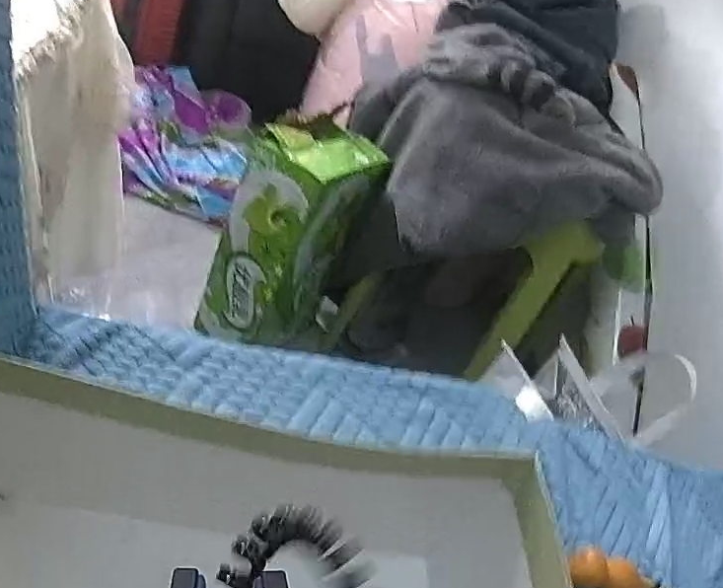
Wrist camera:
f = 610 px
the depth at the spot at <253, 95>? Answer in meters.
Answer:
1.420 meters.
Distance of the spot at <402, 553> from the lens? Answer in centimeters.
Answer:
30.6 centimeters.
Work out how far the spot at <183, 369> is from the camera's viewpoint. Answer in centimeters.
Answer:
35.7 centimeters.
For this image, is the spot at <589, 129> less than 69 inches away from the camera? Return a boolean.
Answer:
True
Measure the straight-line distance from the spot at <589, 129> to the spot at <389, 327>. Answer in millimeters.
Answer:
472 millimeters.
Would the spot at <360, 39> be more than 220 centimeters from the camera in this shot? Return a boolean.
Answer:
False
